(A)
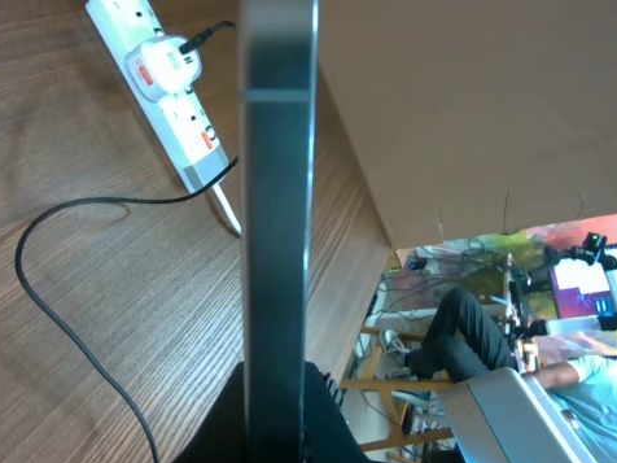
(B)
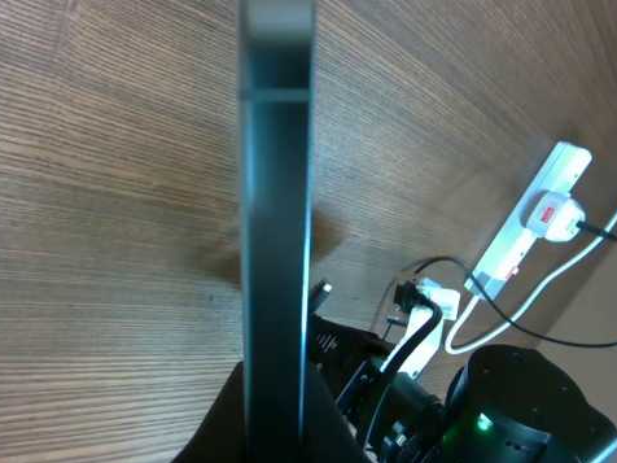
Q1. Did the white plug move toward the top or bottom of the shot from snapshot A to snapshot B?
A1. bottom

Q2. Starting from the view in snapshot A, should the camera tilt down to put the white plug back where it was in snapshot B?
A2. no

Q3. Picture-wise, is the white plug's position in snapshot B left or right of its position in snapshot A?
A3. right

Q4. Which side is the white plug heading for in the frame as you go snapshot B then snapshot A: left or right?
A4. left

